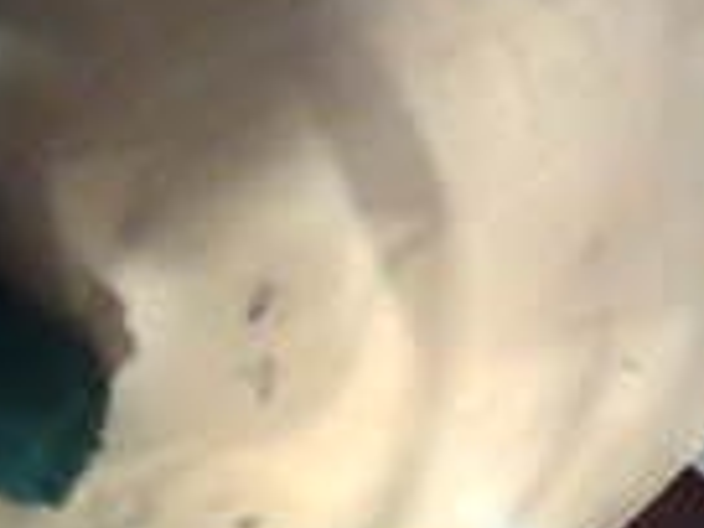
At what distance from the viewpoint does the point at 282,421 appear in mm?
85

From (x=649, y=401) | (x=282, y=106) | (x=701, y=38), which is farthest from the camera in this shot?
(x=649, y=401)

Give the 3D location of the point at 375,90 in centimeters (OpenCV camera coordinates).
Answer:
(0.4, -3.1, 6.4)

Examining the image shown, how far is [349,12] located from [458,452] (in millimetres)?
115

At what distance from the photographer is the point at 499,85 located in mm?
70

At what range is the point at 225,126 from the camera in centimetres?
6.0

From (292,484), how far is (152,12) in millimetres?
106

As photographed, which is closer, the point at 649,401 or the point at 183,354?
the point at 183,354

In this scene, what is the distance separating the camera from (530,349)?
0.326 feet

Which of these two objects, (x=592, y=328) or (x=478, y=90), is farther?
(x=592, y=328)

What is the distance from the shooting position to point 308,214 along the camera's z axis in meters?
0.069

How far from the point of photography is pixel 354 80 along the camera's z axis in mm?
63

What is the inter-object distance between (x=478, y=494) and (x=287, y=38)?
5.65 inches

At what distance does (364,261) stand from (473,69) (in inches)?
1.71

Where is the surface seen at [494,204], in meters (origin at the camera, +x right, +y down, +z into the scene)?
(0.031, -0.013, 0.079)

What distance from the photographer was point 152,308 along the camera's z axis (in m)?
0.067

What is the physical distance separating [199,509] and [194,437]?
0.090 ft

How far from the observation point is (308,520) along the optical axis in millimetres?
100

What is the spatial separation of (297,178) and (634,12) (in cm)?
9.6

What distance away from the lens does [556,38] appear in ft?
0.227

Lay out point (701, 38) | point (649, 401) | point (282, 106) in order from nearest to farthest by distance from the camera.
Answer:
1. point (282, 106)
2. point (701, 38)
3. point (649, 401)

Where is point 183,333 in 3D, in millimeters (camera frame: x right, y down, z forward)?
(-32, 14, 71)
